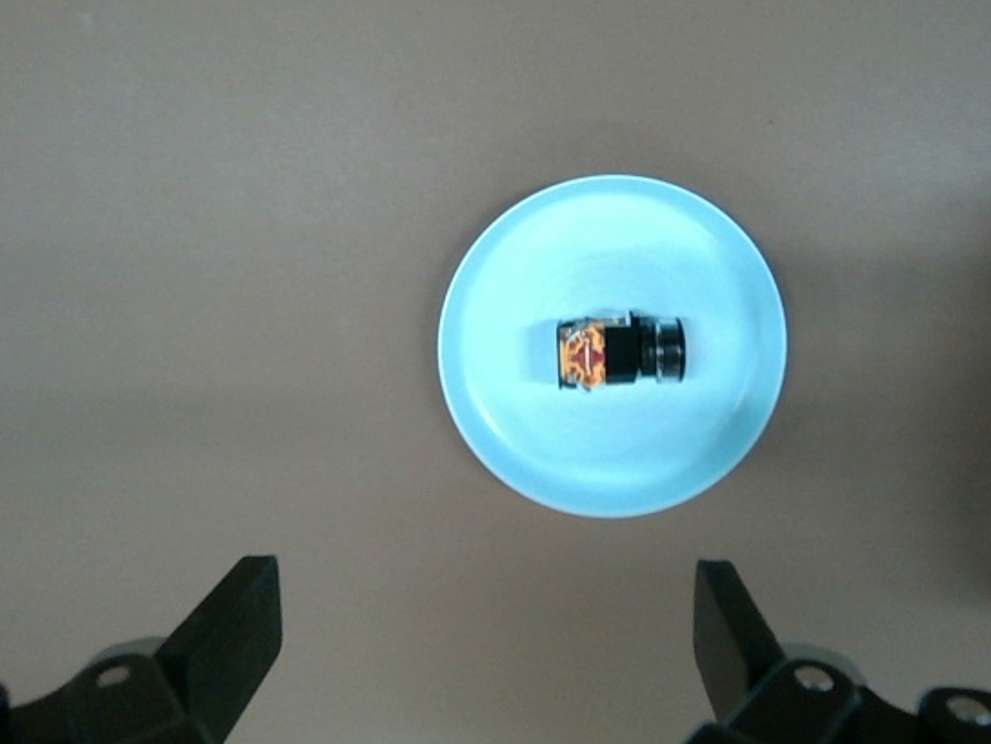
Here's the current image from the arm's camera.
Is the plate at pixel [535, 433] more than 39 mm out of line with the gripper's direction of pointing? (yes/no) no
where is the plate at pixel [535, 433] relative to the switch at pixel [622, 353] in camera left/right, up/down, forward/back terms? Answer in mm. left: 45 mm, down: 46 mm and forward: 35 mm
